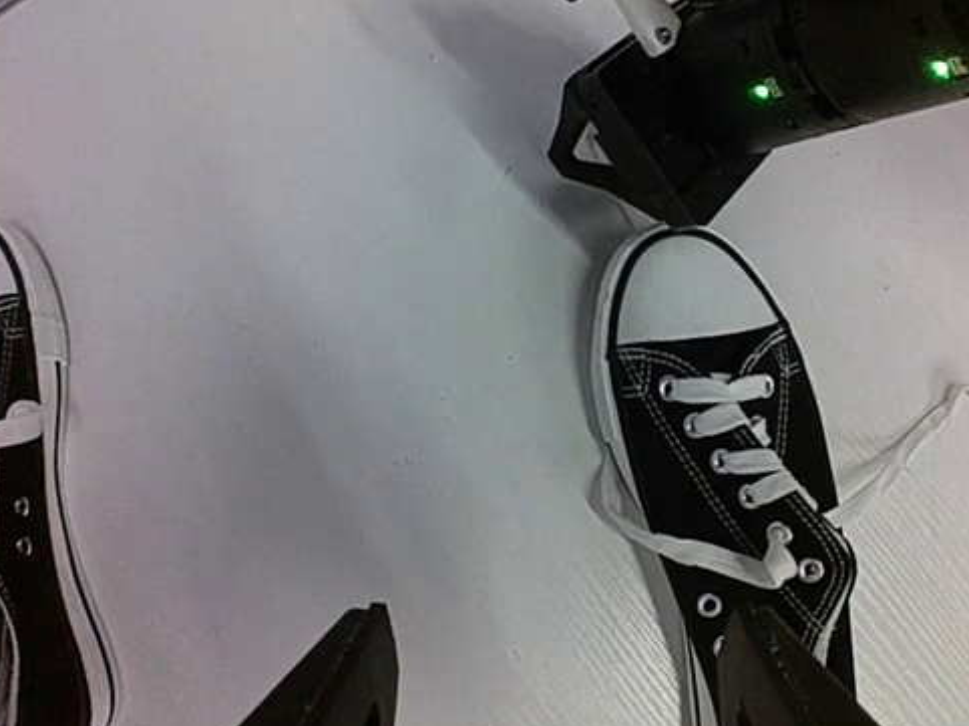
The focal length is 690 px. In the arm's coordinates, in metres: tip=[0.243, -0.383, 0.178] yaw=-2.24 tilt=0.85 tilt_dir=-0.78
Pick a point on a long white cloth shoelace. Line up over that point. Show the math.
Long white cloth shoelace: at (19, 425)
Where the gripper would land: (513, 590)
Offset right in the image ≈ -0.194 m
Offset up in the image ≈ 0.042 m
Image right, in the arm's axes = (cos(yaw), sin(yaw)) = (cos(-2.24), sin(-2.24)) = (-0.620, -0.784)
Image up, in the arm's axes = (-sin(yaw), cos(yaw)) = (0.784, -0.620)
Move = offset right · image right + offset up · image up = -0.194 · (-0.620, -0.784) + 0.042 · (0.784, -0.620) = (0.153, 0.126) m
Goal = tip + move = (0.243, -0.383) + (0.153, 0.126) = (0.396, -0.257) m
Distance to move = √(0.153² + 0.126²) = 0.198 m
Already lined up (within 0.02 m)? 0.198 ≥ 0.02, so no
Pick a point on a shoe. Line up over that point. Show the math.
Shoe: at (702, 393)
Where the gripper would land: (513, 590)
Offset right in the image ≈ 0.065 m
Offset up in the image ≈ 0.073 m
Image right, in the arm's axes = (cos(yaw), sin(yaw)) = (cos(-2.24), sin(-2.24)) = (-0.620, -0.784)
Image up, in the arm's axes = (-sin(yaw), cos(yaw)) = (0.784, -0.620)
Move = offset right · image right + offset up · image up = 0.065 · (-0.620, -0.784) + 0.073 · (0.784, -0.620) = (0.017, -0.096) m
Goal = tip + move = (0.243, -0.383) + (0.017, -0.096) = (0.260, -0.479) m
Distance to move = √(0.017² + (-0.096)²) = 0.097 m
Already lined up (within 0.02 m)? 0.097 ≥ 0.02, so no
